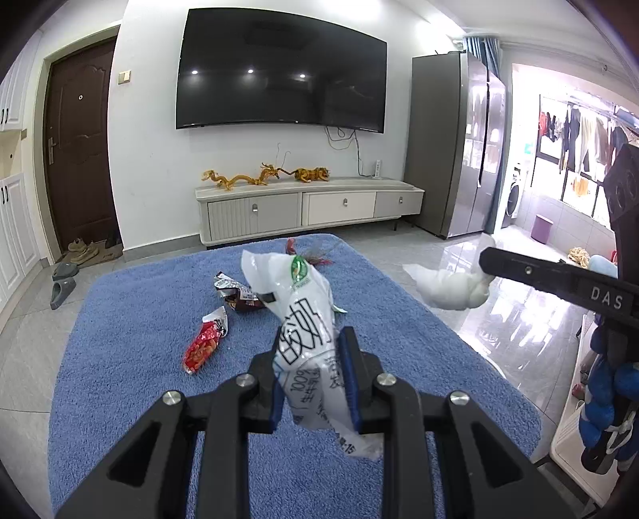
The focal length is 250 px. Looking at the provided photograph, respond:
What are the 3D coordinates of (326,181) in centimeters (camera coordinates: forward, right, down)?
(164.7, 7.4, -61.4)

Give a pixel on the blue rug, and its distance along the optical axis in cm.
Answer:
(141,319), 30.5 cm

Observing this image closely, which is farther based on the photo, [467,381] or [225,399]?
[467,381]

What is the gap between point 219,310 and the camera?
325 mm

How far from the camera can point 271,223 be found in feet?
4.782

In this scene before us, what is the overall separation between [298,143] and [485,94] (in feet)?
5.763

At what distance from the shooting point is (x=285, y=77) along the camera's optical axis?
1219 mm

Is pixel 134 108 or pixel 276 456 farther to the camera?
pixel 134 108

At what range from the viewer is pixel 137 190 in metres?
1.200

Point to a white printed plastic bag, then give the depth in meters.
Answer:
(307, 319), 0.091 meters

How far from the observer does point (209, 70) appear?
983 millimetres

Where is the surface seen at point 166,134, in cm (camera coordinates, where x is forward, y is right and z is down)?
(112.9, -91.5, -82.1)

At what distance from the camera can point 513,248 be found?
1967mm

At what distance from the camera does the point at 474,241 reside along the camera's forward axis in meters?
1.984

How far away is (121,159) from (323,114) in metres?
1.396

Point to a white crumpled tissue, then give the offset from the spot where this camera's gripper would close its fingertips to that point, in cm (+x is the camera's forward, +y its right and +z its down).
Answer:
(451, 286), offset (2.8, 9.8, -2.2)

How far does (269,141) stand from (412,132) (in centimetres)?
134.1

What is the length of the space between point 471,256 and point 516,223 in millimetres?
2245

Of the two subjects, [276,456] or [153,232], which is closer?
[276,456]

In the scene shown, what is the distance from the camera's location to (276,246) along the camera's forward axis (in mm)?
526
